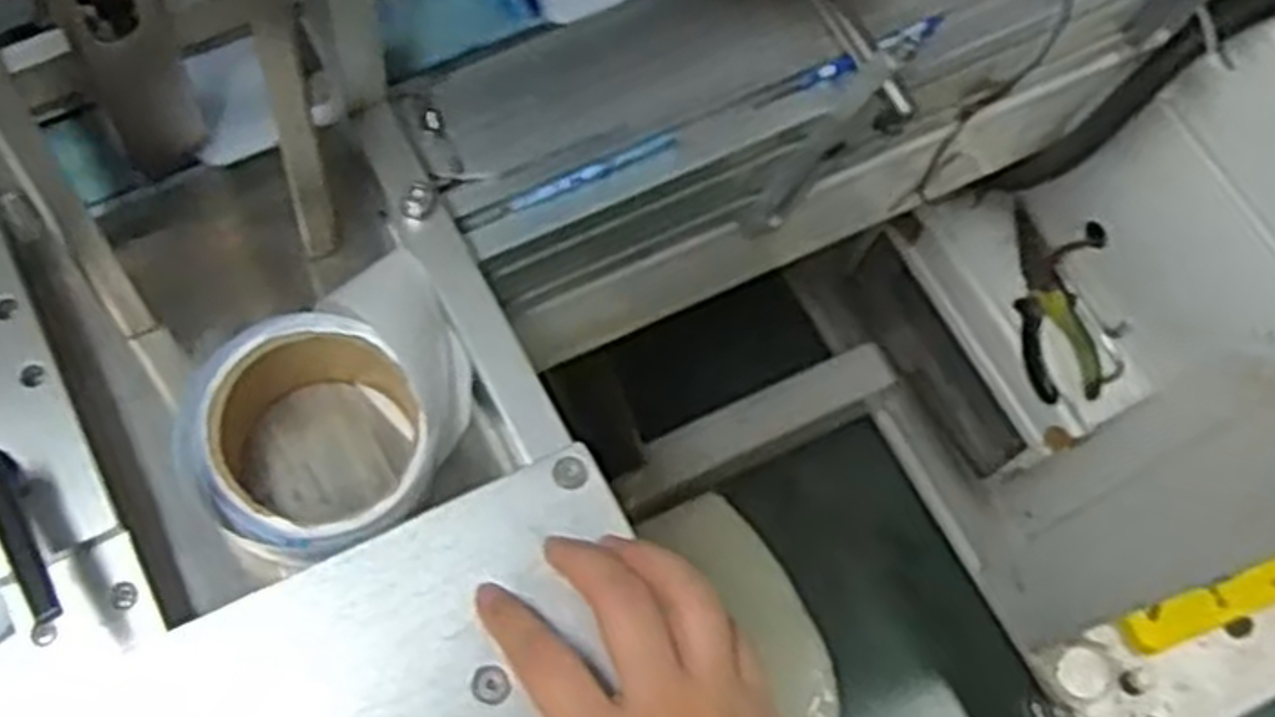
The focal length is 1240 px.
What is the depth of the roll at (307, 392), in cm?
49.4
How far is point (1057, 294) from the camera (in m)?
0.94
